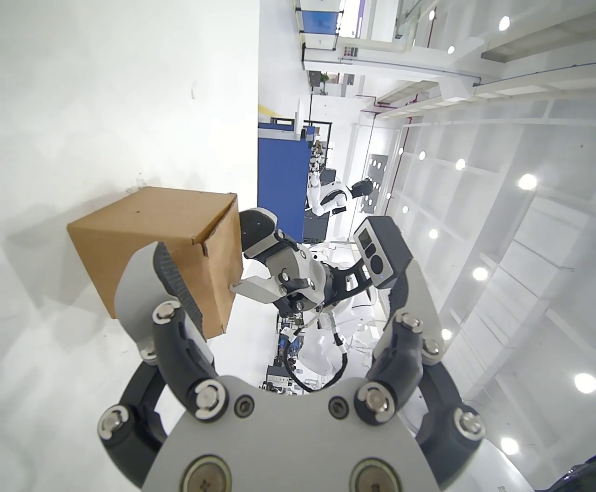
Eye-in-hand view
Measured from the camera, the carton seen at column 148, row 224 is 14 cm away.
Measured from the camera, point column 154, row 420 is 7 cm away.
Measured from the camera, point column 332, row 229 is 722 cm away.
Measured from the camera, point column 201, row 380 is 6 cm away.
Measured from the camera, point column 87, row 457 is 15 cm away.
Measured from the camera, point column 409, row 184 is 652 cm away.
